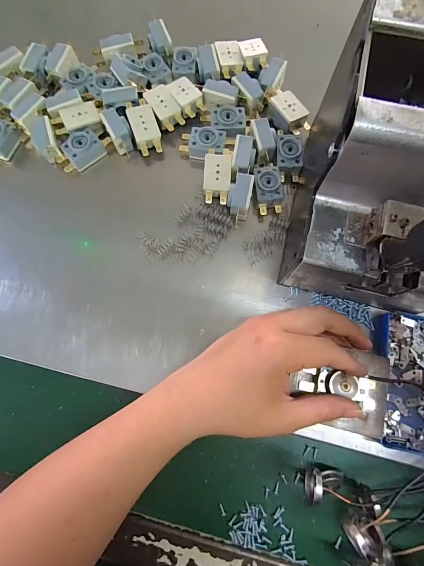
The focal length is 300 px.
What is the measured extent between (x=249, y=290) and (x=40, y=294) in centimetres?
20.4

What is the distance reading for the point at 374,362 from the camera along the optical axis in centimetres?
25.1

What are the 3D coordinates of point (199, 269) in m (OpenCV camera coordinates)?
(-0.012, -0.013, 0.298)

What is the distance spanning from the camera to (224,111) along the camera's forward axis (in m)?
0.320

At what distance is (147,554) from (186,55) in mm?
497

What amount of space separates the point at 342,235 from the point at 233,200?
0.362 feet

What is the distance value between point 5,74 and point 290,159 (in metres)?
0.329

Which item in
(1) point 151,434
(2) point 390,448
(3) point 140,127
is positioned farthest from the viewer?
(3) point 140,127

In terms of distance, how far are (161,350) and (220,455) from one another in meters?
0.110

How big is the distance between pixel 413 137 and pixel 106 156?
289 mm

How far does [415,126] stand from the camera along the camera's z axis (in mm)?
166

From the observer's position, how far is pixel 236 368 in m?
0.213

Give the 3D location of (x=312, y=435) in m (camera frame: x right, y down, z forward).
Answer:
(0.086, 0.131, 0.260)

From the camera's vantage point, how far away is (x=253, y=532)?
0.263 meters

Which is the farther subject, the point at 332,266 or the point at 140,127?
the point at 140,127

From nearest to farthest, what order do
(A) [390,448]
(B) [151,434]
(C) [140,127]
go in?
(B) [151,434] → (A) [390,448] → (C) [140,127]

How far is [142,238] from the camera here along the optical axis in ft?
0.978

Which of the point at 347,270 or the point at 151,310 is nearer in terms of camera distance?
the point at 347,270

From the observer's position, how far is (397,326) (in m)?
0.272

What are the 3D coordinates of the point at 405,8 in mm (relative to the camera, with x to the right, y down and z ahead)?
(119, -168, 185)

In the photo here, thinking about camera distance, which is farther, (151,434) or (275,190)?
(275,190)

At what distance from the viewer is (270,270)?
299 mm

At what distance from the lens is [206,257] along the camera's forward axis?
0.299 metres
